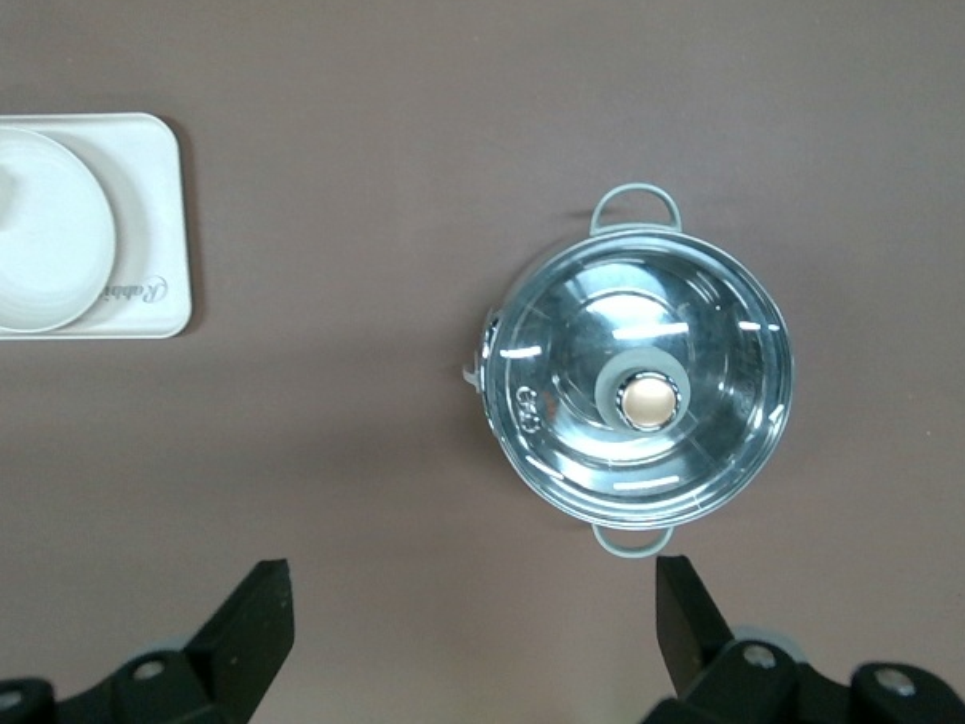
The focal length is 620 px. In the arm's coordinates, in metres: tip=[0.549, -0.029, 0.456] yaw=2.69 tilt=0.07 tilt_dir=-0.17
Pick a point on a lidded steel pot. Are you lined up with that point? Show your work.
Lidded steel pot: at (639, 397)
Where the gripper would land: (528, 351)
Offset right in the image ≈ 0.083 m
Offset up in the image ≈ -0.017 m
Image right, in the arm's axes = (cos(yaw), sin(yaw)) = (cos(2.69), sin(2.69)) = (-0.900, 0.436)
Image up, in the arm's axes = (-sin(yaw), cos(yaw)) = (-0.436, -0.900)
Move = offset right * image right + offset up * image up = 0.083 * (-0.900, 0.436) + (-0.017) * (-0.436, -0.900) = (-0.067, 0.051) m
Target = tip + move = (0.549, -0.029) + (-0.067, 0.051) = (0.482, 0.022) m
Distance to move = sqrt((-0.067)^2 + 0.051^2) = 0.084 m
Lined up (within 0.02 m)? 0.084 >= 0.02, so no
